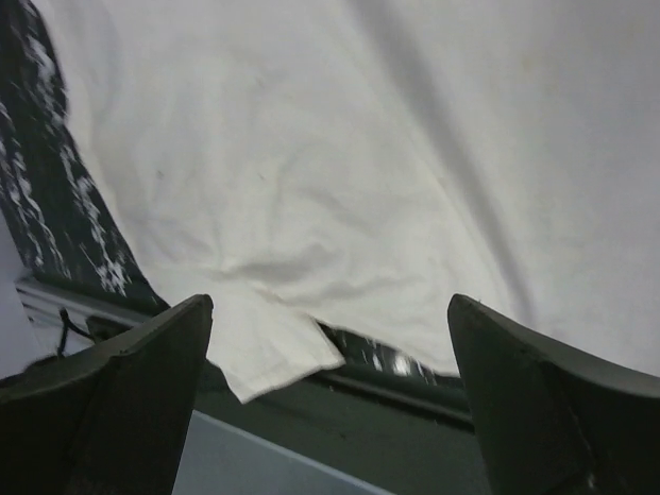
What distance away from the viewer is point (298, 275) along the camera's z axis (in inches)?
15.09

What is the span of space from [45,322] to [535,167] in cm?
78.9

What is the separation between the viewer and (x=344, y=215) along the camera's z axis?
1.091 feet

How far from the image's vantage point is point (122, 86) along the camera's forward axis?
402 mm

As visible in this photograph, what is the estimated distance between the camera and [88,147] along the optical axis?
46.7 centimetres

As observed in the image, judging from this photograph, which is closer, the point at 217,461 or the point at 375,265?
the point at 375,265

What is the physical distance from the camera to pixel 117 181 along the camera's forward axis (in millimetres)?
464

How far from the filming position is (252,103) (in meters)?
0.34

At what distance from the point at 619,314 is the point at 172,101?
38.9 cm

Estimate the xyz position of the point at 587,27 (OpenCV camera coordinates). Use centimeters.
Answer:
(13.5, -11.5, 21.4)

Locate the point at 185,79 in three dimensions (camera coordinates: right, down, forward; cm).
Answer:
(-12.5, -14.6, 36.0)

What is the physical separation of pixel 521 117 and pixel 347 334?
0.757 ft

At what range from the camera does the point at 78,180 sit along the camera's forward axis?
50.2cm

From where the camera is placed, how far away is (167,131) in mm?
395

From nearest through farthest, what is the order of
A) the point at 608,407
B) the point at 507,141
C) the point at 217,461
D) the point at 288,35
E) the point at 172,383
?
the point at 608,407 → the point at 172,383 → the point at 507,141 → the point at 288,35 → the point at 217,461

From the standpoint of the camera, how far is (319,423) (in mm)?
449

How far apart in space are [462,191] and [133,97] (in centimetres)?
32.2

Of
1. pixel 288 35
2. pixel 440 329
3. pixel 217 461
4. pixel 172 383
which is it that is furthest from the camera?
pixel 217 461

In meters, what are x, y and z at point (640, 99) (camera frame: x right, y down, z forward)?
(0.163, -0.078, 0.215)

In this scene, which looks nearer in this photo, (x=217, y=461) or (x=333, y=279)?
(x=333, y=279)

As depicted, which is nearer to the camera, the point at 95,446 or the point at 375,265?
the point at 95,446

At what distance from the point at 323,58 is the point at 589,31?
161 millimetres

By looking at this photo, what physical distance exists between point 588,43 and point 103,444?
0.27 meters
